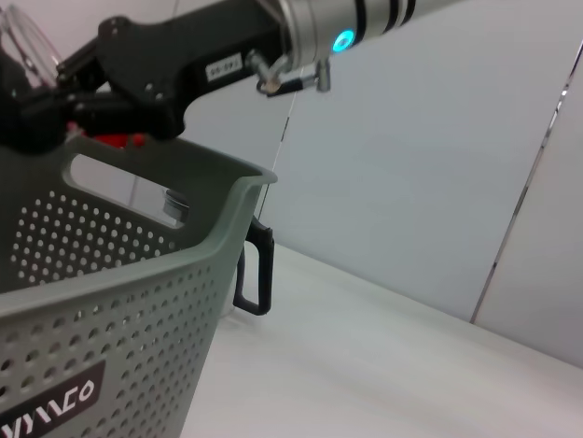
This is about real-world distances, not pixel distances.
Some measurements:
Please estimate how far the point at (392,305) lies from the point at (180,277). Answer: Just about 588 millimeters.
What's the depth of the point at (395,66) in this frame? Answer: Maybe 871 millimeters.
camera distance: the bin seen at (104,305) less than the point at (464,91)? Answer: Yes
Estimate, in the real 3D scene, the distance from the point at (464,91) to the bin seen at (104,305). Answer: Straight line: 735 millimeters.
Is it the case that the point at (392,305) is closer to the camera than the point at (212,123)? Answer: Yes
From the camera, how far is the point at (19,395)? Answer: About 199 millimeters from the camera.
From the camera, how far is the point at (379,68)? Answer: Maybe 879 millimeters.
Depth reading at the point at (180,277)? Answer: 280 millimeters from the camera.
